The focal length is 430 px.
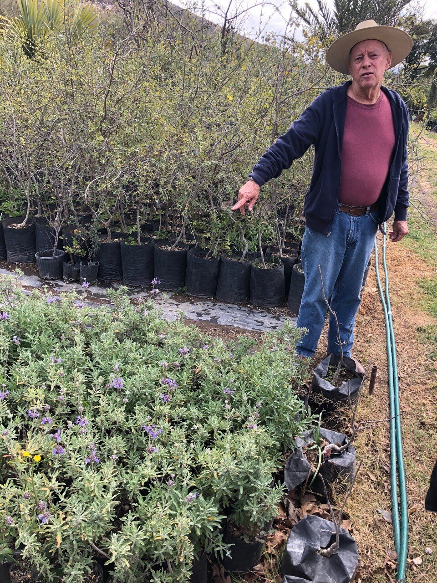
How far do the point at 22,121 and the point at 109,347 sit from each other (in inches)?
142

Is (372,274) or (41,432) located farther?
(372,274)

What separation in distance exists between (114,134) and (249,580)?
424 cm

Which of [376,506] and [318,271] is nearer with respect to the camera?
[376,506]

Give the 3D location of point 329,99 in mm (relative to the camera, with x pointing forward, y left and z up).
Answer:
(2451, -627, 1088)

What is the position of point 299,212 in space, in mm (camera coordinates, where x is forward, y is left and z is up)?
(5023, -937, 921)

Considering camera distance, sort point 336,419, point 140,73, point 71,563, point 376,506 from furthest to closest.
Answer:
point 140,73 > point 336,419 > point 376,506 > point 71,563

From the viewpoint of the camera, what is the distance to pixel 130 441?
1.75 m

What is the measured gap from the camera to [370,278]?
5.37m

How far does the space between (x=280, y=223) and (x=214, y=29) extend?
4152mm

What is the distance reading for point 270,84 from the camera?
4562 millimetres

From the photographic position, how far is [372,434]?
107 inches

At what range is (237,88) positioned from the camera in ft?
18.0

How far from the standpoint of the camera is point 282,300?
4398mm

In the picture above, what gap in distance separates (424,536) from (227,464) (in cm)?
129

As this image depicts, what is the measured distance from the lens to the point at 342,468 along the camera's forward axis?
2.16 m

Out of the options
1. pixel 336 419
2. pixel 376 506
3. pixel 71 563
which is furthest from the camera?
pixel 336 419

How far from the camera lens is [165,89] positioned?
4.99 m

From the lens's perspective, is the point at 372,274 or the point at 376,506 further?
the point at 372,274

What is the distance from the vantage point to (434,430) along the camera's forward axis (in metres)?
2.83

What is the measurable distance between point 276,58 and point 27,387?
439 centimetres

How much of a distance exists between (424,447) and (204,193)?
3.18 metres

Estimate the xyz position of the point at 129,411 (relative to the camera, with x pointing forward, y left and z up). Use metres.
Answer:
(1.96, 0.41, -0.54)
